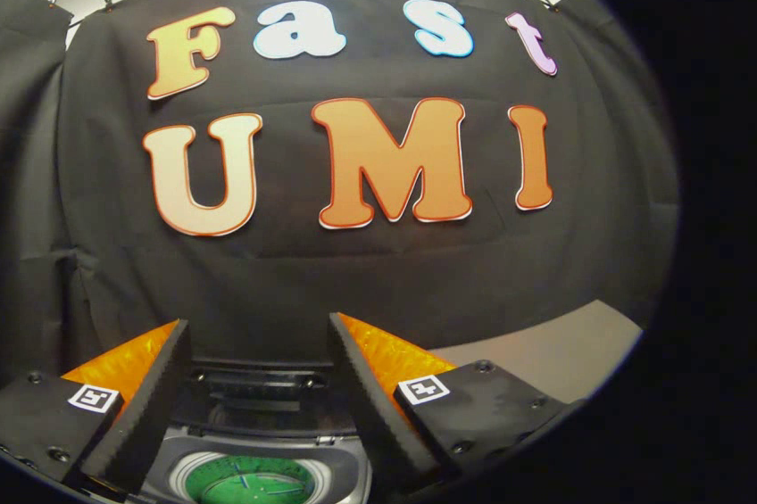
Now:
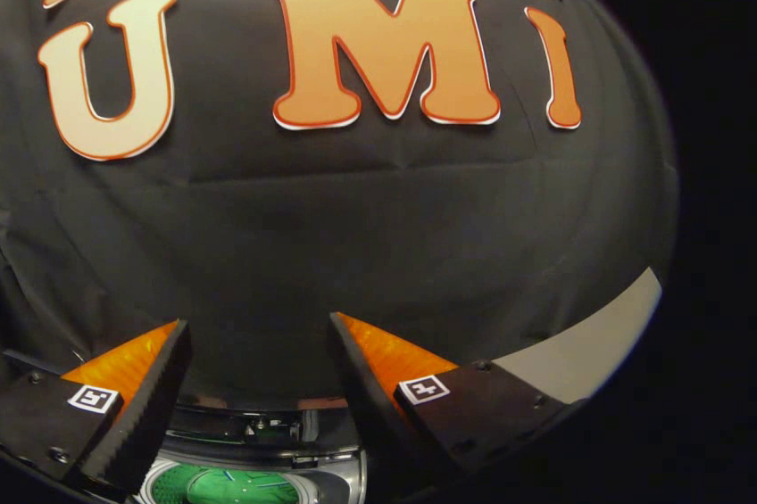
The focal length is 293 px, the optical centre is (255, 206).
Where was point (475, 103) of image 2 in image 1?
[452, 205]
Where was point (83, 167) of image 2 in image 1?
[172, 235]
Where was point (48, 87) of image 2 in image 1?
[152, 170]
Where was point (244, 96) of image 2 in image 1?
[301, 204]
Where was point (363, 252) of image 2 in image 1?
[371, 308]
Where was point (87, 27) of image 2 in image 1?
[190, 130]
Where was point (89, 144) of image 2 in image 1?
[184, 222]
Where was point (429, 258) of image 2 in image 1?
[418, 313]
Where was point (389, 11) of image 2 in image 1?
[397, 143]
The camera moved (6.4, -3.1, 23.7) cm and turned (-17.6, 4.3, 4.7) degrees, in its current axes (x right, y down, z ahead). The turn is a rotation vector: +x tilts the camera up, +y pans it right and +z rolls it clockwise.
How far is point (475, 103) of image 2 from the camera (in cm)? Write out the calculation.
Same point in image 1: (452, 205)
Lens distortion: too large to triangulate
Depth by eye ≈ 32.7 cm
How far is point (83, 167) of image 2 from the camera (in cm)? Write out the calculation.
Same point in image 1: (172, 235)
Lens distortion: too large to triangulate
Depth by eye ≈ 49.5 cm
